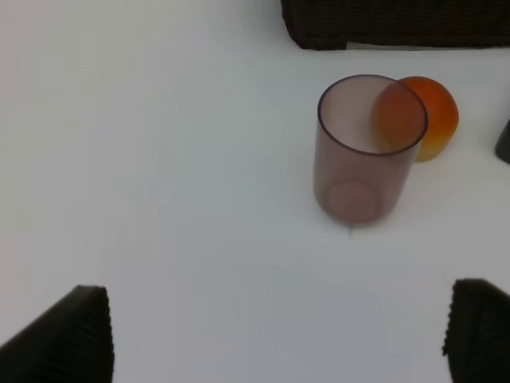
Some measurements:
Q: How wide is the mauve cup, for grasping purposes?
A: Roughly 0.064 m
